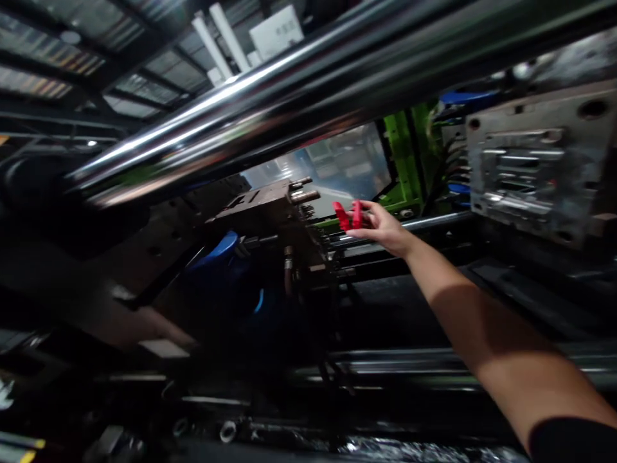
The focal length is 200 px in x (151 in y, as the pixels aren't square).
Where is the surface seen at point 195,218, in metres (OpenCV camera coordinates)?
(-0.241, -0.039, 0.390)

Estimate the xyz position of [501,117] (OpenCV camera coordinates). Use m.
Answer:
(0.363, -0.297, 0.490)

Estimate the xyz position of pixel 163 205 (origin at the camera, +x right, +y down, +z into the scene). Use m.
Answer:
(-0.250, -0.060, 0.302)

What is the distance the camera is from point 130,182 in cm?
17.8

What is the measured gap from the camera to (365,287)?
1114 mm

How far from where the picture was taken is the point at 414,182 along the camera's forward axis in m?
1.158

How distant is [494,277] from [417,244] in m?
0.820

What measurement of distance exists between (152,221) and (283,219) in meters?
0.239

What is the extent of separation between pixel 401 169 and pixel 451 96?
51.1 centimetres

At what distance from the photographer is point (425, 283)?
1.245 feet

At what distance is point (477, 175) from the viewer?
0.637 metres

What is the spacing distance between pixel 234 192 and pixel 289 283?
442 millimetres

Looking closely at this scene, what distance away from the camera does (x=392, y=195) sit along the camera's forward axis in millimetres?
1209

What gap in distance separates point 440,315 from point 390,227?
191 millimetres

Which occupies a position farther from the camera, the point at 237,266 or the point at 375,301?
the point at 375,301

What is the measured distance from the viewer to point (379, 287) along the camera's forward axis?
109.9 centimetres

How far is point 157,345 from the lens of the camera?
287mm

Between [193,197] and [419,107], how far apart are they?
3.368ft

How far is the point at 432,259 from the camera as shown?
0.369 metres
